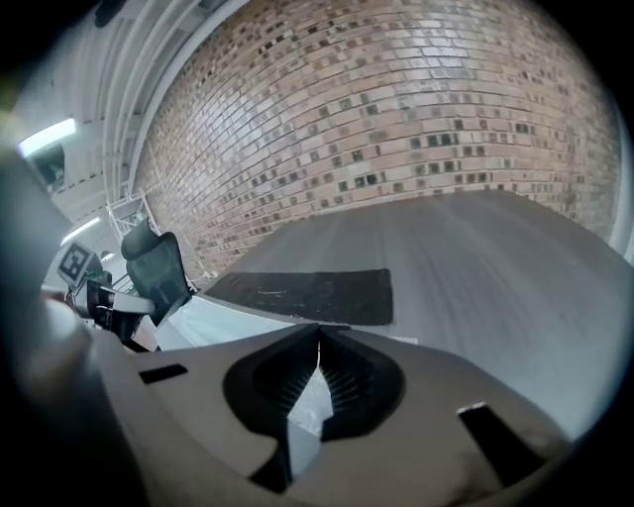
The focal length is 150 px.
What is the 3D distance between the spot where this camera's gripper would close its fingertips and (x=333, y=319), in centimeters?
9.5

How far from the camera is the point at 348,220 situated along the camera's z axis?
53.5 centimetres

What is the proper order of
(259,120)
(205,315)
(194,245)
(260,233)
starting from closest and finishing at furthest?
1. (205,315)
2. (259,120)
3. (260,233)
4. (194,245)

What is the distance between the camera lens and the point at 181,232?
142.0cm

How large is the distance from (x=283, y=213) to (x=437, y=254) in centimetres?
76.3

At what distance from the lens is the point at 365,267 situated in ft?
0.859

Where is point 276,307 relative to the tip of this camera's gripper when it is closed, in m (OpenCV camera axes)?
(-0.058, 0.042, 0.135)

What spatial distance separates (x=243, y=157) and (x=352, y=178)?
0.630 metres

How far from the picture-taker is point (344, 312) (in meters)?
0.192

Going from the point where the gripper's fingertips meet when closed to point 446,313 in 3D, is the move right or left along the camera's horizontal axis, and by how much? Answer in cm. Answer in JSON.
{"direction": "right", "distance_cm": 16.0}

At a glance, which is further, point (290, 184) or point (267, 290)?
point (290, 184)

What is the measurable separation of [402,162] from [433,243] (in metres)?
0.460

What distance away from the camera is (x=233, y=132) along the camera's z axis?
0.663 m

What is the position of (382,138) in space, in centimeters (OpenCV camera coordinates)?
(27.8, -46.7, 49.4)

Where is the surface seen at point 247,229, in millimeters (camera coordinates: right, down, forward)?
(-478, -159, 996)

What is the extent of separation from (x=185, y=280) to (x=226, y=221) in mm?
556

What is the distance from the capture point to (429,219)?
0.345 metres

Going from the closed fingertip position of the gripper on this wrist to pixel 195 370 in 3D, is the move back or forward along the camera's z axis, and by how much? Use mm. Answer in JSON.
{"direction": "back", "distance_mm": 65}

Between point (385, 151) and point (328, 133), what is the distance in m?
0.258

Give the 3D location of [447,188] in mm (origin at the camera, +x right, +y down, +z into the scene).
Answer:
(572, -274, 492)

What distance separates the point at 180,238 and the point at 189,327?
75.62 inches

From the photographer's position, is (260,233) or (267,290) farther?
(260,233)

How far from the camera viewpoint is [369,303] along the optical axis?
0.190 meters

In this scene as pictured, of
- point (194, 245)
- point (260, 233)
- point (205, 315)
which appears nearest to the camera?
point (205, 315)

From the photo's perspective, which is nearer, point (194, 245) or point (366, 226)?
point (366, 226)

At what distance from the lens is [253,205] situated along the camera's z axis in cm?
87.7

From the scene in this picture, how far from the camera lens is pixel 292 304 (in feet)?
0.777
